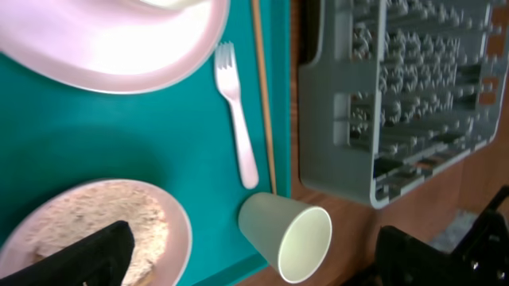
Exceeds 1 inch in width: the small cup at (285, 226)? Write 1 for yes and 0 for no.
1

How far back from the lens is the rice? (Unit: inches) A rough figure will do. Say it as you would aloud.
eight inches

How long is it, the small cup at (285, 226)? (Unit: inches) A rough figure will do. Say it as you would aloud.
four inches

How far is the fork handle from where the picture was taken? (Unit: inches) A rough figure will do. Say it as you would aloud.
twelve inches

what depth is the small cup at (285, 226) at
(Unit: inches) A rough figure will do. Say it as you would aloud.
nine inches

